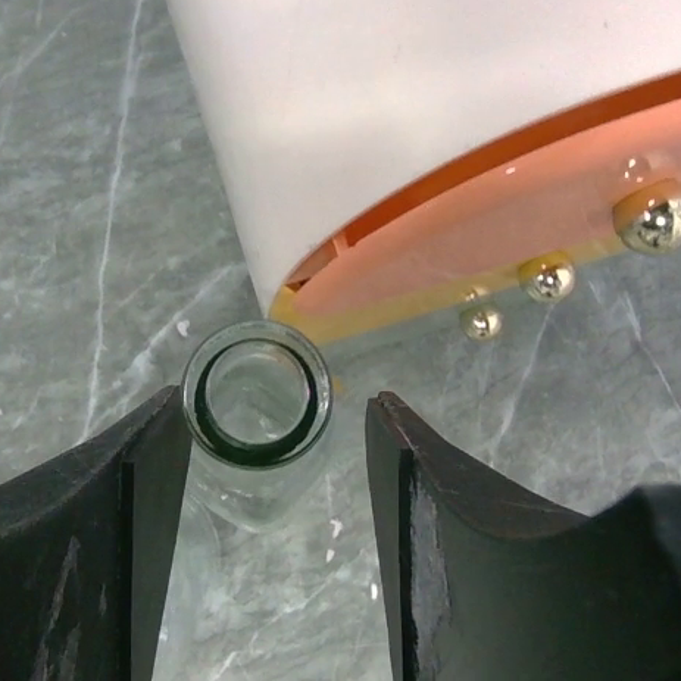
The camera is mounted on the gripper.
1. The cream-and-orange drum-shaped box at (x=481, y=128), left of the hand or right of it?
I'm going with right.
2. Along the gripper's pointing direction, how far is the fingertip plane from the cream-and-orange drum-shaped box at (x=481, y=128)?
5.7 cm or so.
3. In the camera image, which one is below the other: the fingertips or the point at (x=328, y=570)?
The point at (x=328, y=570) appears below the fingertips in the camera image.
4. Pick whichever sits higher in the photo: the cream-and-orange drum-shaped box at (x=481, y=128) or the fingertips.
In the photo, the cream-and-orange drum-shaped box at (x=481, y=128) appears higher than the fingertips.
